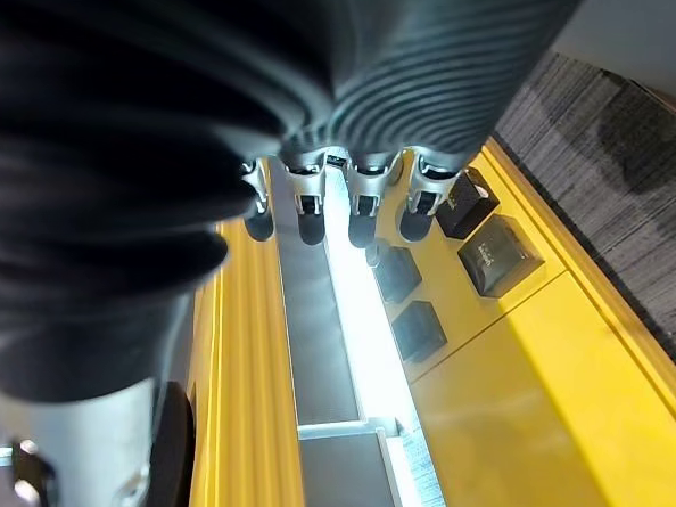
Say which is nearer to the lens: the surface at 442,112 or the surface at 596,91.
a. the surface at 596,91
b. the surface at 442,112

b

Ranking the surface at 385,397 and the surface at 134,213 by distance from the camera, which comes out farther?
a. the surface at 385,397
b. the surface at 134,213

a

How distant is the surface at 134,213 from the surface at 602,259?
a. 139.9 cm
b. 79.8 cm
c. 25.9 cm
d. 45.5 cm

b

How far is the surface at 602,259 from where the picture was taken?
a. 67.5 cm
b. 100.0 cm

a

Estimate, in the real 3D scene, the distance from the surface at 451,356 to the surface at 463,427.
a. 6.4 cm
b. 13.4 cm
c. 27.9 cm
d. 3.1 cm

b

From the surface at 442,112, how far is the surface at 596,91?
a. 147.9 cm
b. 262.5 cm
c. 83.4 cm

c

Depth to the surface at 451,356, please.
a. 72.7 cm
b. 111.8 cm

a

